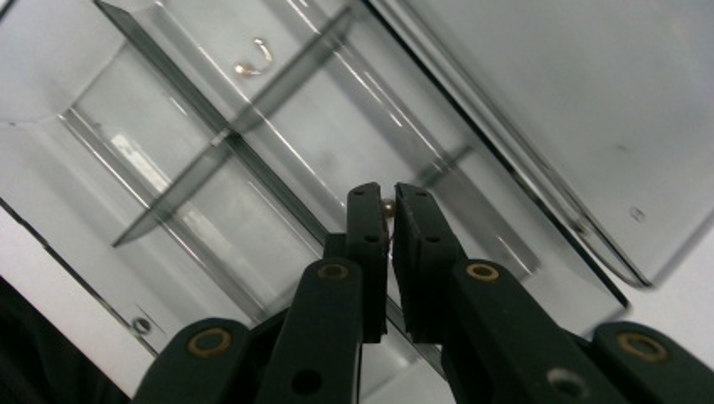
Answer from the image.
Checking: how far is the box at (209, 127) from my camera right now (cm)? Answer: Around 14.6 centimeters
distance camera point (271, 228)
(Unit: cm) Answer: Around 15.2 centimeters
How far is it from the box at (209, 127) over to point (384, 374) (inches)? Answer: Around 5.1 inches
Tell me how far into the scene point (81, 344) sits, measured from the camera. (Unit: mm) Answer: Around 169 millimeters
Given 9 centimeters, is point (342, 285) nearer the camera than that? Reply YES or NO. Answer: YES
